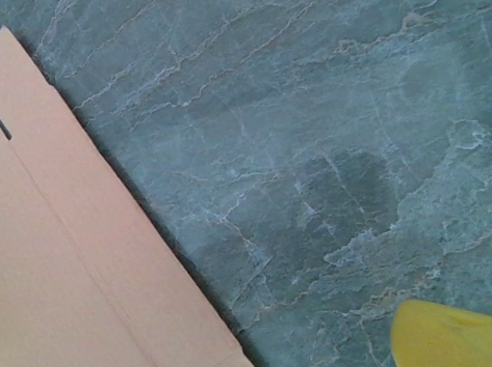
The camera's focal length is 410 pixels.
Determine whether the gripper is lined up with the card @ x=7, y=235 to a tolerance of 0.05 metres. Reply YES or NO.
NO
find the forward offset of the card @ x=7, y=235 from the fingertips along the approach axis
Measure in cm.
approx. 10 centimetres
